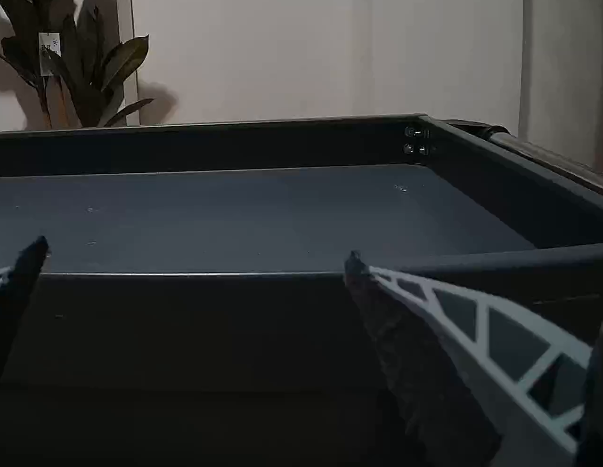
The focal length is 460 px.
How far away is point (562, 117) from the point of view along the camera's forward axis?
69.46 inches

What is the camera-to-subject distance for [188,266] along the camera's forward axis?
0.189 metres

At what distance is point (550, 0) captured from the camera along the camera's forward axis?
62.81 inches

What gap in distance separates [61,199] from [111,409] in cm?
28.6

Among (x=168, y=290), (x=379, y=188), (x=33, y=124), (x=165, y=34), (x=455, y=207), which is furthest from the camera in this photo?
(x=165, y=34)

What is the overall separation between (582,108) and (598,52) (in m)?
0.216

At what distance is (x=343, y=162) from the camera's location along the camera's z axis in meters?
0.534

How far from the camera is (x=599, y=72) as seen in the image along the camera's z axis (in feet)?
5.628

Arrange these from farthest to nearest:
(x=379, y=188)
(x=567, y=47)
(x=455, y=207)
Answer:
1. (x=567, y=47)
2. (x=379, y=188)
3. (x=455, y=207)

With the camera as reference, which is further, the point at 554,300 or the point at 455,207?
the point at 455,207

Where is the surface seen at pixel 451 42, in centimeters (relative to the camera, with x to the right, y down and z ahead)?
(48.8, -58.3, 142.9)

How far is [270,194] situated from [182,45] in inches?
50.36

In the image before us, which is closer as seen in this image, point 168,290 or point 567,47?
point 168,290

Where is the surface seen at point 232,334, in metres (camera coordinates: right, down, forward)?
(-0.027, 0.043, 0.197)

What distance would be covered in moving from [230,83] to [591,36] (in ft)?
4.460

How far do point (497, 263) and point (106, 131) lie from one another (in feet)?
1.417

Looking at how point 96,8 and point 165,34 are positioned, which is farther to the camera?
point 165,34

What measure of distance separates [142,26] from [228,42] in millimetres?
318

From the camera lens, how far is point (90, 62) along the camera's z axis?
4.071 feet

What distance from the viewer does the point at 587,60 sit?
1.692 meters

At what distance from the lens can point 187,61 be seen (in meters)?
1.522

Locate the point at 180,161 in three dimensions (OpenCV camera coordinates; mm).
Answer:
(-133, -78, 508)

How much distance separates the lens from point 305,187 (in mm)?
466
